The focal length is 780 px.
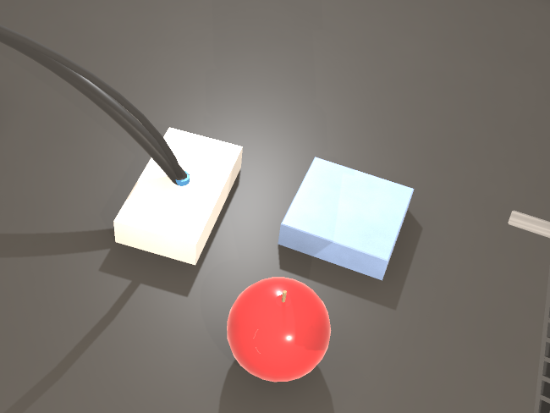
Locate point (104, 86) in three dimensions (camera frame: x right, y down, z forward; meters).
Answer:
(-0.117, -0.082, 0.535)

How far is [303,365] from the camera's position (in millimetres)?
522

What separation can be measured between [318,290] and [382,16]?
40.0 cm

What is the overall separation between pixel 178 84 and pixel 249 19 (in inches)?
5.45

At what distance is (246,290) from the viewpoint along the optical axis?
0.540m

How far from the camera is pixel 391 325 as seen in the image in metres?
0.599

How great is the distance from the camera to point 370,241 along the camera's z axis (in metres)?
0.620

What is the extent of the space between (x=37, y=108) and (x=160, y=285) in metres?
0.238

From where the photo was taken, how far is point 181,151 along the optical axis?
0.666 metres

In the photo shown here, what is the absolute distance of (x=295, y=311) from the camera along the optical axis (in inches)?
20.45

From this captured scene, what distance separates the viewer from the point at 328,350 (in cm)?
57.9

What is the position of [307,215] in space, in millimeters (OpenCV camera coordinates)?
(26, 7, 633)

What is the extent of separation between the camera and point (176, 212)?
2.028 feet

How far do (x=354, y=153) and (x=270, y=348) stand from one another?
26.8cm

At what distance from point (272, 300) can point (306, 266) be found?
11.2 cm

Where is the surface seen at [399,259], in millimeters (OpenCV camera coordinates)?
(102, 43, 644)

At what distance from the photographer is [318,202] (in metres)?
0.643
